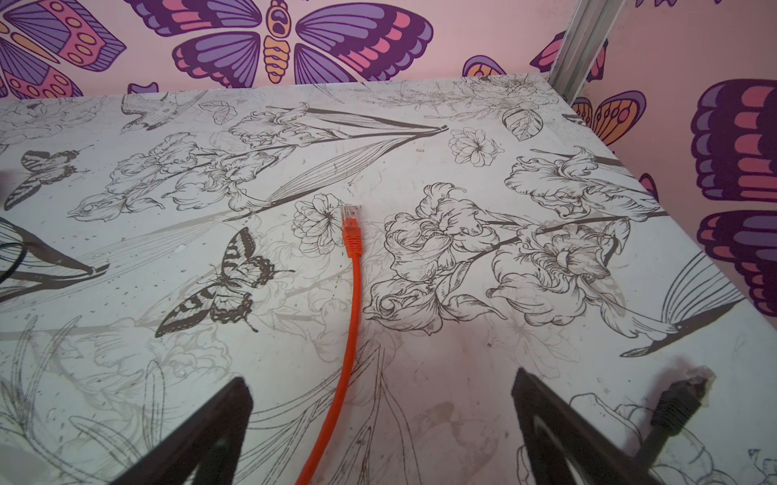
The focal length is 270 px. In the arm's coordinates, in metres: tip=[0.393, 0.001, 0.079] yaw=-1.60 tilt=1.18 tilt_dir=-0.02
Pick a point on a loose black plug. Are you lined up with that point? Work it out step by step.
Loose black plug: at (689, 391)
Going straight down, the gripper lands at: (382, 427)
Gap right in the image ≈ 0.162 m
Gap up in the image ≈ 0.012 m
Image right, in the arm's axes = (cos(yaw), sin(yaw)) = (cos(-1.60), sin(-1.60)) = (-0.029, -1.000)
Image up, in the arm's axes = (-sin(yaw), cos(yaw)) = (1.000, -0.029)
Move = gap right × image right + gap up × image up = 0.162 × (-0.029, -1.000) + 0.012 × (1.000, -0.029) = (0.007, -0.162) m
Target = tip + move = (0.393, 0.001) + (0.007, -0.162) = (0.400, -0.161) m
Distance to move = √(0.007² + (-0.162)²) = 0.162 m
Lined up (within 0.02 m)? 0.162 ≥ 0.02, so no
